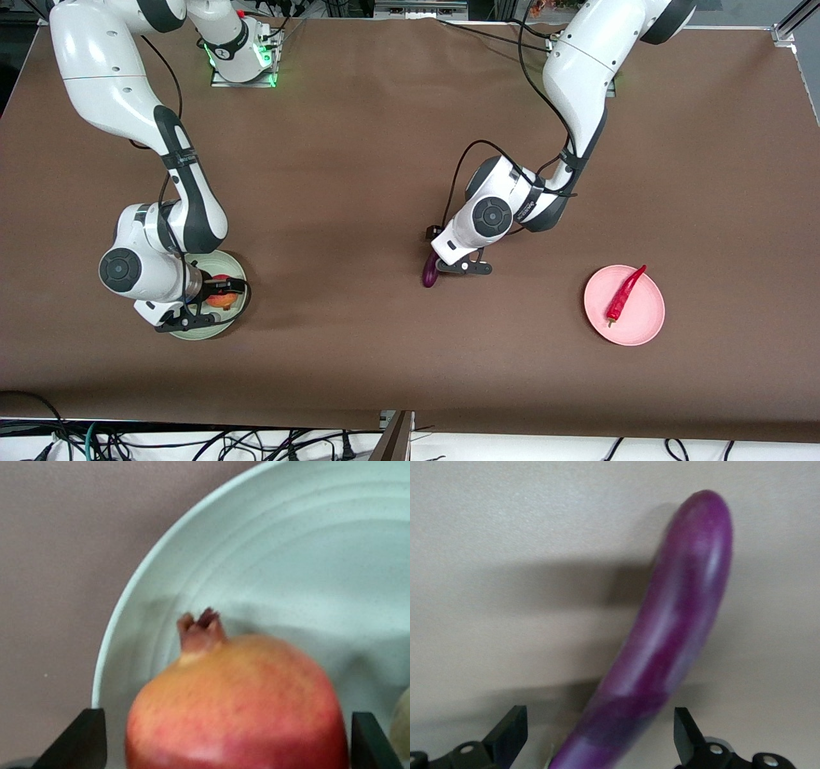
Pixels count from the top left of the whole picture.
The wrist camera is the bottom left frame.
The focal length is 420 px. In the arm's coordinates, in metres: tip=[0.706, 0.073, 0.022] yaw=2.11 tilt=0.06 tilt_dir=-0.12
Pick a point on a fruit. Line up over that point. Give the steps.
Fruit: pixel (235, 734)
Spot straight below the gripper: (232, 720)
Offset right in the picture ≈ 0.005 m
Offset up in the picture ≈ 0.018 m, after correcting for the viewing angle (in raw pixels, the point is below the landing spot)
Picture right, in the arm's axes = (cos(yaw), sin(yaw)) = (cos(2.11), sin(2.11)) = (-0.513, 0.858)
Picture up, in the arm's axes = (-sin(yaw), cos(yaw)) = (-0.858, -0.513)
Move = offset right × picture right + offset up × picture up = 0.005 × (-0.513, 0.858) + 0.018 × (-0.858, -0.513) = (-0.018, -0.005) m
Goal = tip + move = (0.706, 0.073) + (-0.018, -0.005) = (0.688, 0.068) m
Length of the move = √((-0.018)² + (-0.005)²) = 0.019 m
Lined up to begin with (within 0.02 m)? 0.019 < 0.02, so yes
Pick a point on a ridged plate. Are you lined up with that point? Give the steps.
Ridged plate: pixel (397, 547)
Spot straight below the gripper: (232, 720)
Offset right in the picture ≈ 0.067 m
Offset up in the picture ≈ 0.066 m
Picture right, in the arm's axes = (cos(yaw), sin(yaw)) = (cos(2.11), sin(2.11)) = (-0.513, 0.858)
Picture up, in the arm's axes = (-sin(yaw), cos(yaw)) = (-0.858, -0.513)
Move = offset right × picture right + offset up × picture up = 0.067 × (-0.513, 0.858) + 0.066 × (-0.858, -0.513) = (-0.091, 0.024) m
Goal = tip + move = (0.706, 0.073) + (-0.091, 0.024) = (0.615, 0.097) m
Length of the move = √((-0.091)² + 0.024²) = 0.094 m
Lined up (within 0.02 m)? 0.094 ≥ 0.02, so no
